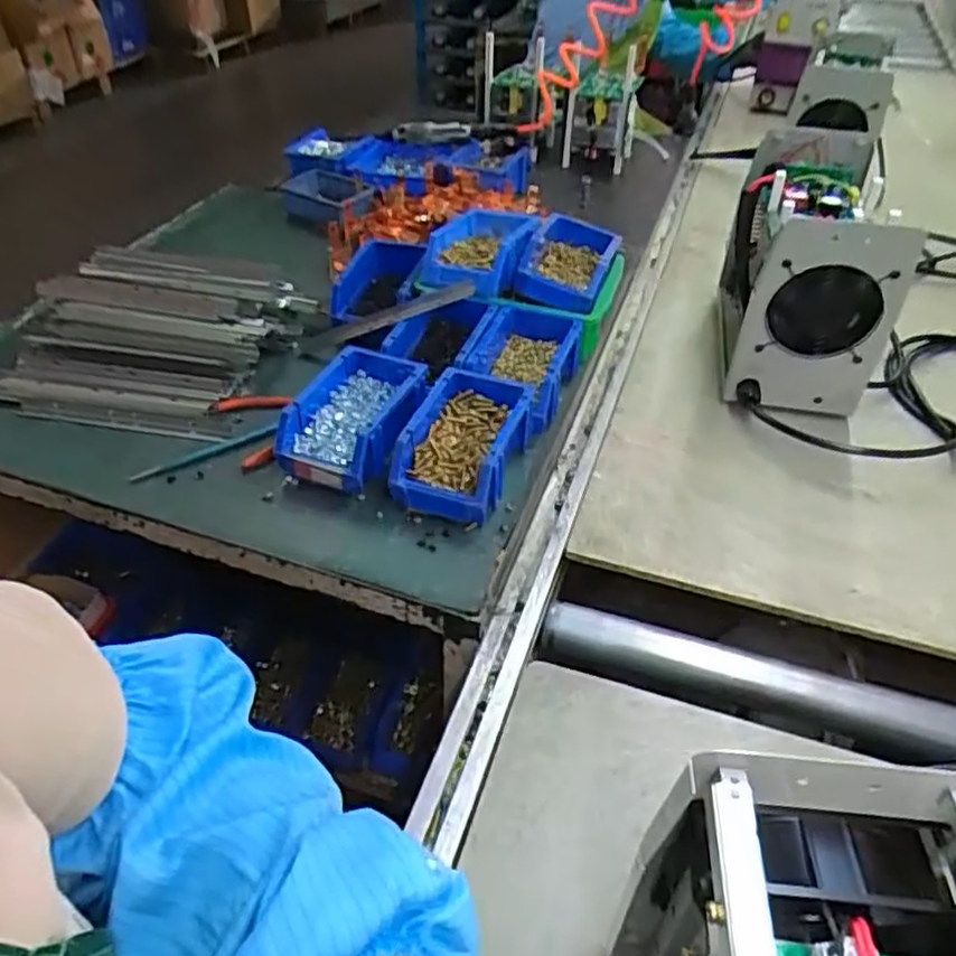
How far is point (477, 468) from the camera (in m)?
0.71
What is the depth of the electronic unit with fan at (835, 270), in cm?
88.1
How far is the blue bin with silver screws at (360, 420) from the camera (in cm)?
77.2
